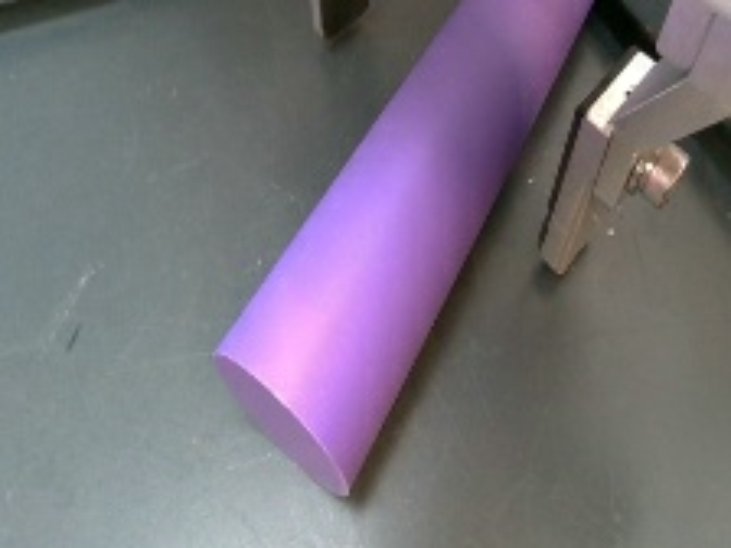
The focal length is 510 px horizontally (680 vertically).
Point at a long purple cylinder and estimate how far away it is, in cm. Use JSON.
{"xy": [327, 347], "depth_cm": 9.0}
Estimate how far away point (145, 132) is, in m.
0.154
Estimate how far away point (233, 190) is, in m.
0.144
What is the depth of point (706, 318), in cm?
12.9
